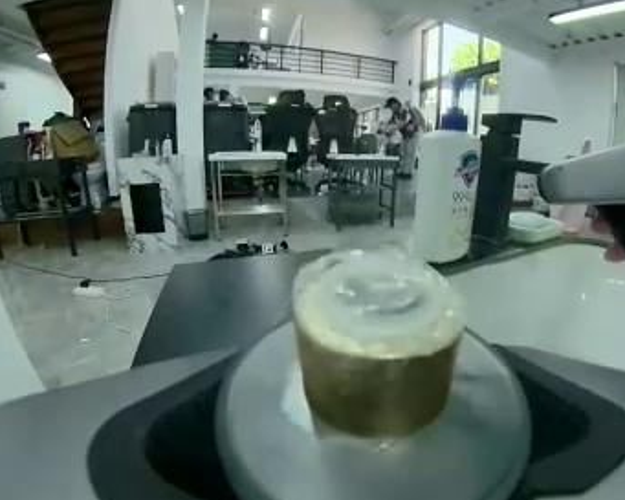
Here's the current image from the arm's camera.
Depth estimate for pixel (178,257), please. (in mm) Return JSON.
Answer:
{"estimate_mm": 2626}
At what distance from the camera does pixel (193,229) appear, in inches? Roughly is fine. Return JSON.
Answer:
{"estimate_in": 119}
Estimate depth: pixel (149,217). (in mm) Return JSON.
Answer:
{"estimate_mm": 2553}
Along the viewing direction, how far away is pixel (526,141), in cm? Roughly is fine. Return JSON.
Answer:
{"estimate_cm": 399}
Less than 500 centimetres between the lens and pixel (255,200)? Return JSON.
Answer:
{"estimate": true}
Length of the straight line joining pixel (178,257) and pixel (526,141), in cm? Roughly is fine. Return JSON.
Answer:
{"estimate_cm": 585}
